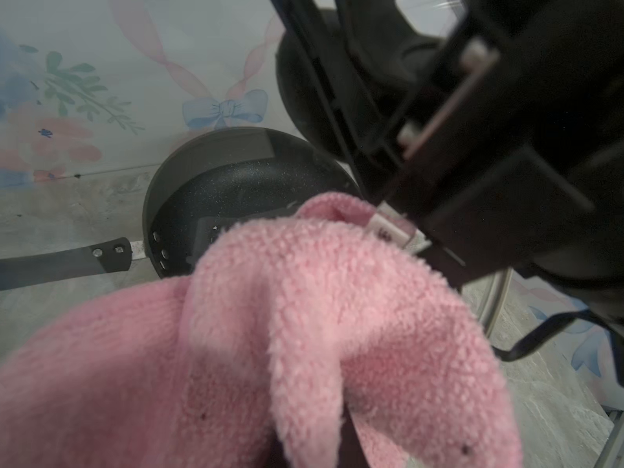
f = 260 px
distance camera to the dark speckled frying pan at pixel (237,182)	16.7 inches
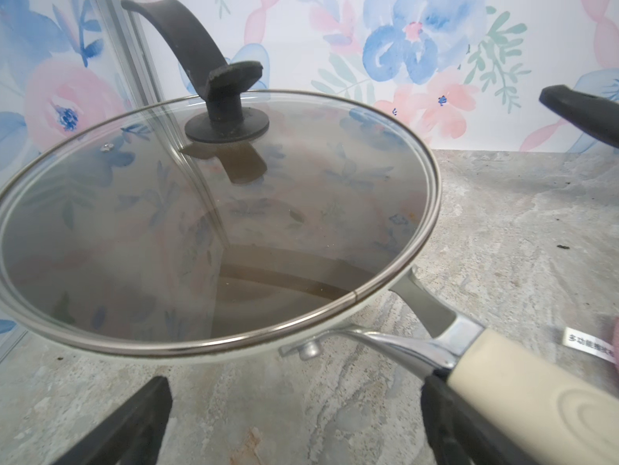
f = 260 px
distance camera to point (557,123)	16.4 inches
